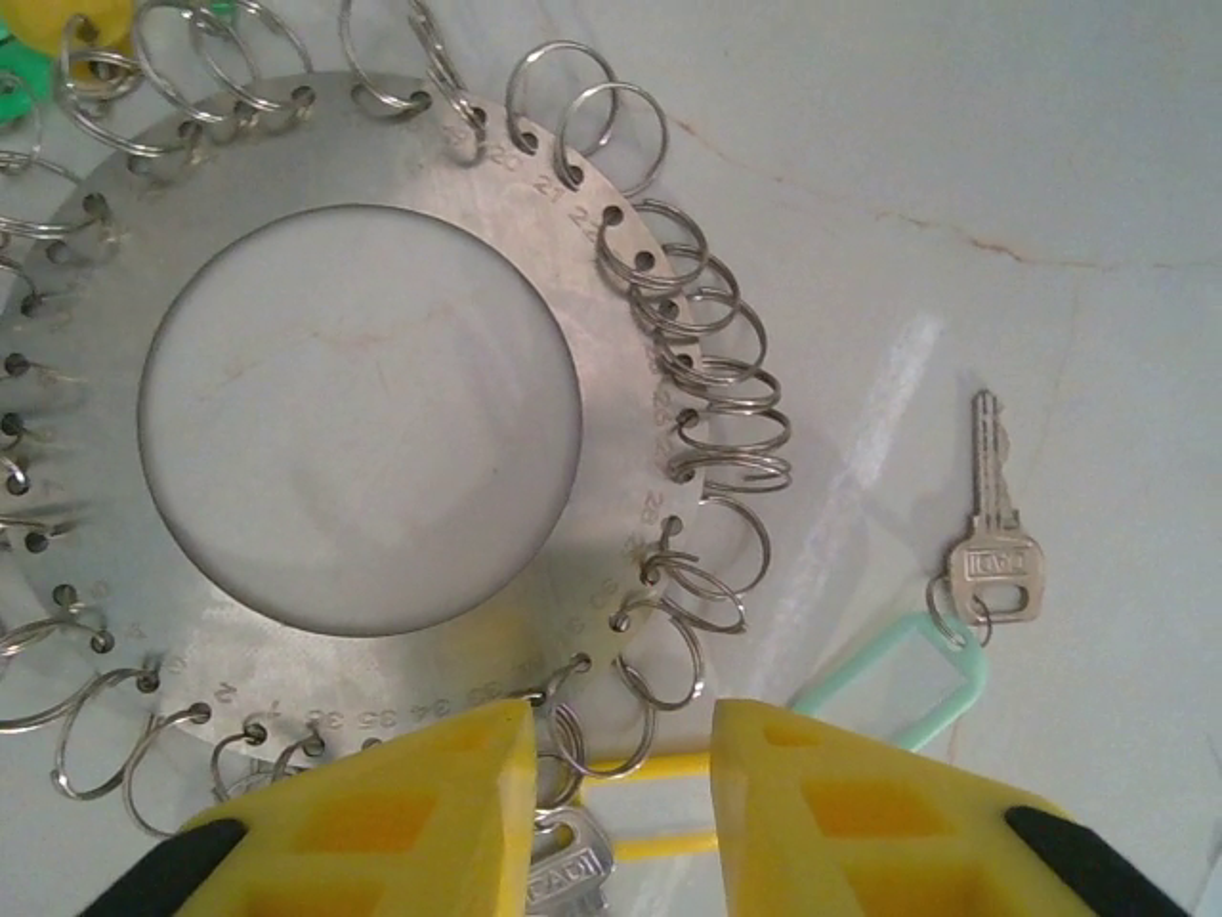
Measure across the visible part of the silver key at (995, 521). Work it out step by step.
Physical size ≈ 5.2 cm
Endpoints: (995, 396), (995, 623)
Apparent size = 623 - 396 = 227 px
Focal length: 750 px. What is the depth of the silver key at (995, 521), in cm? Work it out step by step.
Distance from the camera = focal length · physical size / apparent size = 750 · 5.2 / 227 = 17.2 cm
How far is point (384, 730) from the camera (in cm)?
15.3
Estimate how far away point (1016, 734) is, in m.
0.17
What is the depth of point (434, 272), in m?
0.15
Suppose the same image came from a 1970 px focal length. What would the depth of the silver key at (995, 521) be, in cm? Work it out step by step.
Distance from the camera = focal length · physical size / apparent size = 1970 · 5.2 / 227 = 45.1 cm
